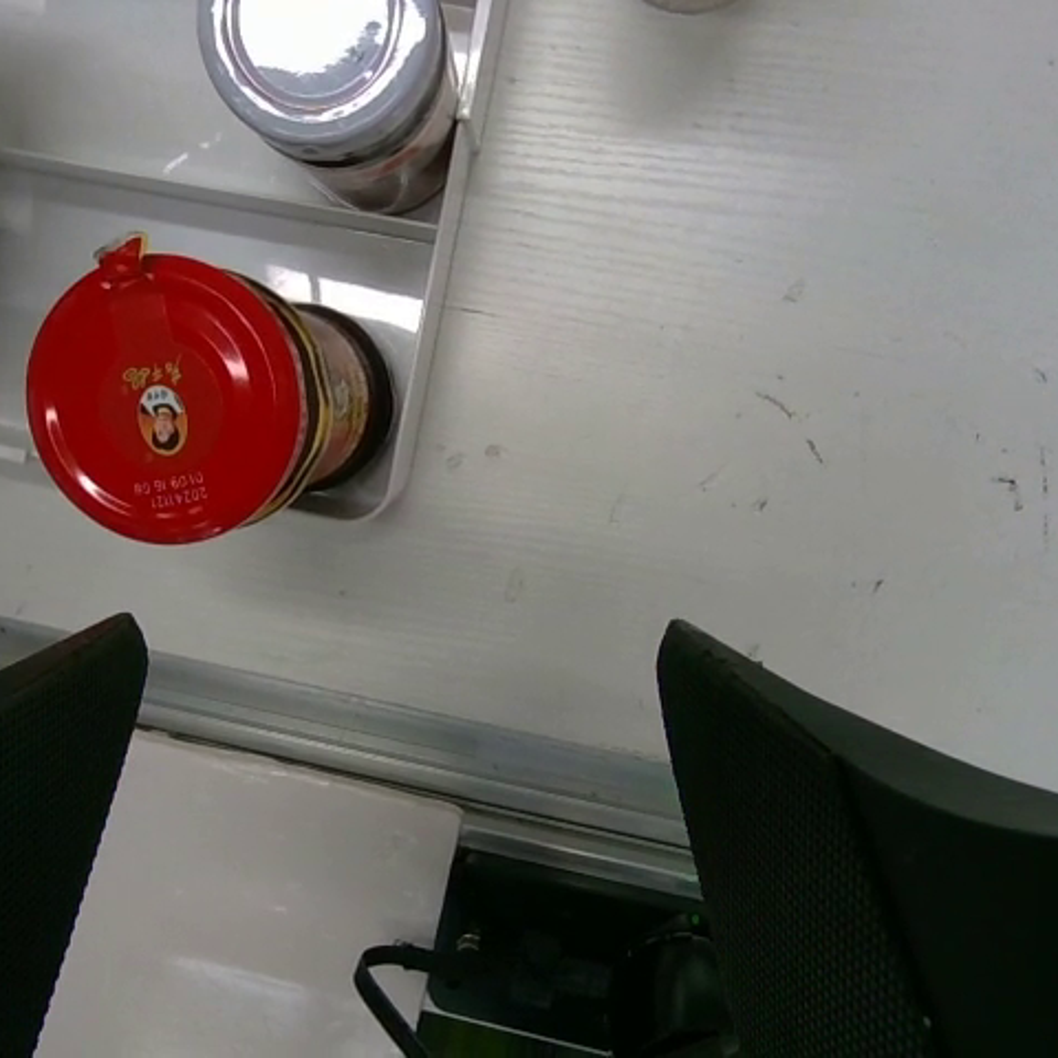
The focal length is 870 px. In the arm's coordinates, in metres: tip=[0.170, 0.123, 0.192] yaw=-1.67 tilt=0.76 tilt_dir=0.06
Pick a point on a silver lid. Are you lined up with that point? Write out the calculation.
Silver lid: pixel (325, 78)
Where the gripper would land if lowered straight down: (492, 519)
Offset right in the picture ≈ -0.035 m
Offset up in the picture ≈ 0.121 m
Picture right, in the arm's axes = (cos(yaw), sin(yaw)) = (cos(-1.67), sin(-1.67)) = (-0.099, -0.995)
Picture up, in the arm's axes = (-sin(yaw), cos(yaw)) = (0.995, -0.099)
Move = offset right · picture right + offset up · picture up = -0.035 · (-0.099, -0.995) + 0.121 · (0.995, -0.099) = (0.124, 0.023) m
Goal = tip + move = (0.170, 0.123) + (0.124, 0.023) = (0.294, 0.146) m
Length of the move = √(0.124² + 0.023²) = 0.126 m
Lined up (within 0.02 m)? 0.126 ≥ 0.02, so no
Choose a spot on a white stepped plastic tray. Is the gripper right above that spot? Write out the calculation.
White stepped plastic tray: pixel (65, 126)
Where the gripper would land if lowered straight down: (492, 519)
Offset right in the picture ≈ -0.161 m
Offset up in the picture ≈ 0.144 m
Picture right, in the arm's axes = (cos(yaw), sin(yaw)) = (cos(-1.67), sin(-1.67)) = (-0.099, -0.995)
Picture up, in the arm's axes = (-sin(yaw), cos(yaw)) = (0.995, -0.099)
Move = offset right · picture right + offset up · picture up = -0.161 · (-0.099, -0.995) + 0.144 · (0.995, -0.099) = (0.159, 0.146) m
Goal = tip + move = (0.170, 0.123) + (0.159, 0.146) = (0.329, 0.269) m
Length of the move = √(0.159² + 0.146²) = 0.216 m
Lined up (within 0.02 m)? 0.216 ≥ 0.02, so no
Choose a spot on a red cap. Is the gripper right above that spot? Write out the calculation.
Red cap: pixel (166, 397)
Where the gripper would land if lowered straight down: (492, 519)
Offset right in the picture ≈ -0.059 m
Offset up in the picture ≈ 0.041 m
Picture right, in the arm's axes = (cos(yaw), sin(yaw)) = (cos(-1.67), sin(-1.67)) = (-0.099, -0.995)
Picture up, in the arm's axes = (-sin(yaw), cos(yaw)) = (0.995, -0.099)
Move = offset right · picture right + offset up · picture up = -0.059 · (-0.099, -0.995) + 0.041 · (0.995, -0.099) = (0.047, 0.055) m
Goal = tip + move = (0.170, 0.123) + (0.047, 0.055) = (0.217, 0.178) m
Length of the move = √(0.047² + 0.055²) = 0.072 m
Lined up (within 0.02 m)? 0.072 ≥ 0.02, so no
